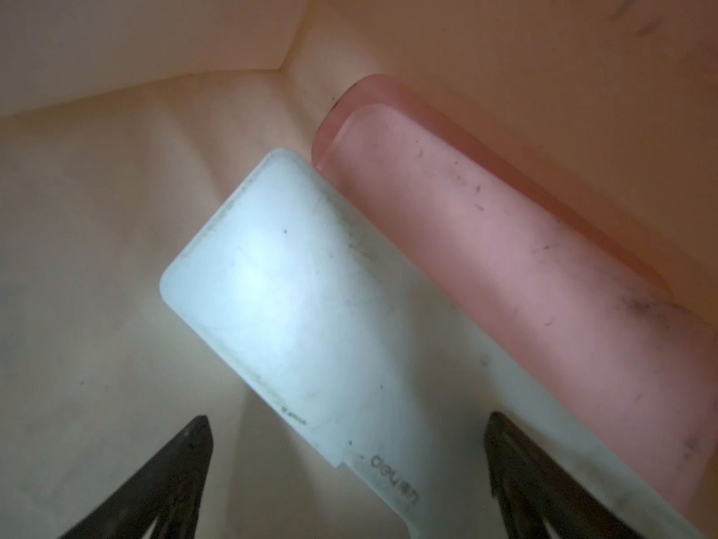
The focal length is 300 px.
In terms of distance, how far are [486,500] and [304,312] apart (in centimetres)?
8.4

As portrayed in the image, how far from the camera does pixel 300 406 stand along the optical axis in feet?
0.332

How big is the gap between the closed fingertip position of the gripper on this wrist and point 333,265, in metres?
0.052

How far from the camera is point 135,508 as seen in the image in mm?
61

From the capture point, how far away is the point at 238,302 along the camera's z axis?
0.100 m

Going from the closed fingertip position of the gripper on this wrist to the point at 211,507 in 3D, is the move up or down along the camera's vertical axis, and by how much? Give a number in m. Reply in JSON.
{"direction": "down", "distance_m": 0.025}

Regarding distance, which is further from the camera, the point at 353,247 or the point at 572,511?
the point at 353,247

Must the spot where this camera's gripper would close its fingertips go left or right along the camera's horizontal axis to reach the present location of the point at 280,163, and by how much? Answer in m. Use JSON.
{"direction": "left", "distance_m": 0.023}

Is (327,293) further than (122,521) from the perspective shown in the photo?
Yes

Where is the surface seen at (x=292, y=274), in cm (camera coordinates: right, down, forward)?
(-2.3, 0.2, 10.4)

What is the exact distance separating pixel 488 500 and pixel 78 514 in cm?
12.8

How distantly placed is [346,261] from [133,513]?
81 millimetres

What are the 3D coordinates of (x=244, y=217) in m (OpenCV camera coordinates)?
(-0.039, -0.017, 0.100)

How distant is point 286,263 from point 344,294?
0.023 meters

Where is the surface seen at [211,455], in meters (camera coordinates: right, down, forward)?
(-0.048, 0.056, 0.096)

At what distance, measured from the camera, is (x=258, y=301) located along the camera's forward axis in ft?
0.333

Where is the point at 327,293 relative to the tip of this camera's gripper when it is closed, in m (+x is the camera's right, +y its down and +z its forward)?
(-0.007, -0.041, 0.011)

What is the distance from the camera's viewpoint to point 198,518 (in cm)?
9.1

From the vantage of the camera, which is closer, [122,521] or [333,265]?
[122,521]

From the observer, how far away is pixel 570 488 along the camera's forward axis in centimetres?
6.9

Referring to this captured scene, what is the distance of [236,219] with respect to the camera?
0.099 metres

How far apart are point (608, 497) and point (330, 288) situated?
10.8 cm

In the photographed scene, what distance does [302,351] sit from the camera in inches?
4.08

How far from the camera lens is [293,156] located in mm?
104

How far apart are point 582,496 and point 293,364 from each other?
3.14 inches
